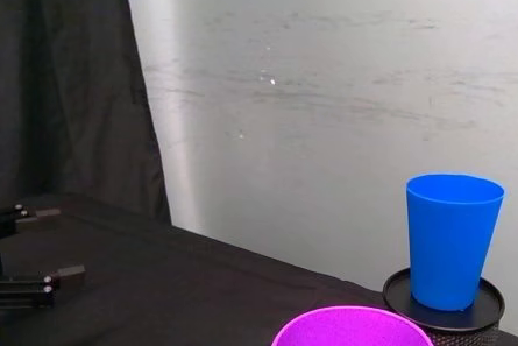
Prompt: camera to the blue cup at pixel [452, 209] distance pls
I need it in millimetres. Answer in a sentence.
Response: Seen from the camera, the blue cup at pixel [452, 209] lies at a depth of 276mm.

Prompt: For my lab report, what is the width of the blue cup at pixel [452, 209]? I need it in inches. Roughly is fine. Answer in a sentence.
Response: A grasp on the blue cup at pixel [452, 209] requires a jaw opening of about 2in.

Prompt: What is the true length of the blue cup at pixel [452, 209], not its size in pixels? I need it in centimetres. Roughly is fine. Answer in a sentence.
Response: The estimated length of the blue cup at pixel [452, 209] is 9cm.

